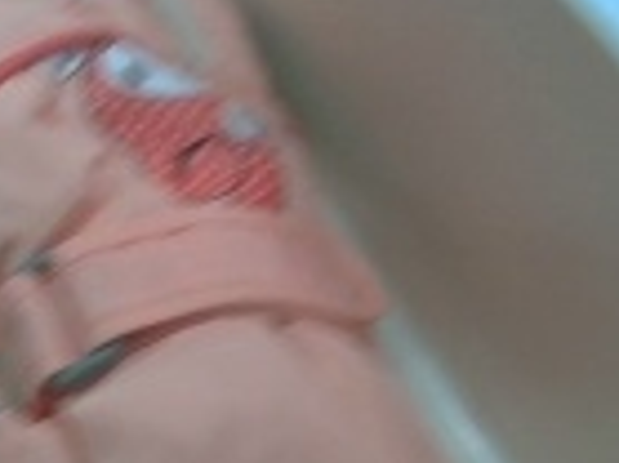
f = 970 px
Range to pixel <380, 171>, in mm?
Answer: It's roughly 244 mm from the lens.
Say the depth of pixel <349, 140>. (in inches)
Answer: Its depth is about 9.9 in.
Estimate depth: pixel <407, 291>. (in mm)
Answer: About 256 mm from the camera.
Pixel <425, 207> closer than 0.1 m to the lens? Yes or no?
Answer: no
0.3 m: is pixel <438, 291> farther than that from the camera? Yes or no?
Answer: no
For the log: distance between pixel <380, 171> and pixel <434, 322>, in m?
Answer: My estimate is 0.041 m.
